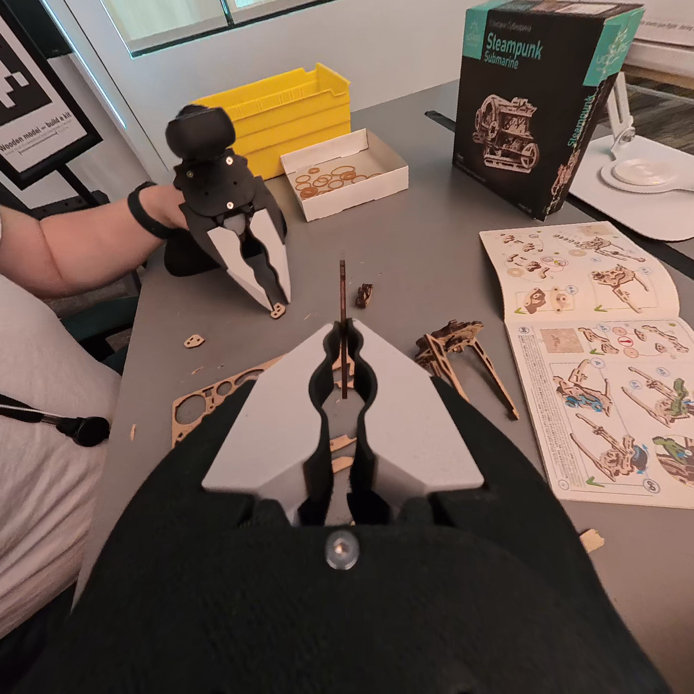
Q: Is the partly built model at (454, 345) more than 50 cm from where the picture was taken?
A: no
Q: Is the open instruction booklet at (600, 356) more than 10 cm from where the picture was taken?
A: yes
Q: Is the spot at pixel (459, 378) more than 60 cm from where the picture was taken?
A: no
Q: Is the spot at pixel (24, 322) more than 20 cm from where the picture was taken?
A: yes
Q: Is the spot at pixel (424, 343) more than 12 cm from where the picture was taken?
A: yes
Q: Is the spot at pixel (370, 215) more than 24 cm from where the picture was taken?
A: yes
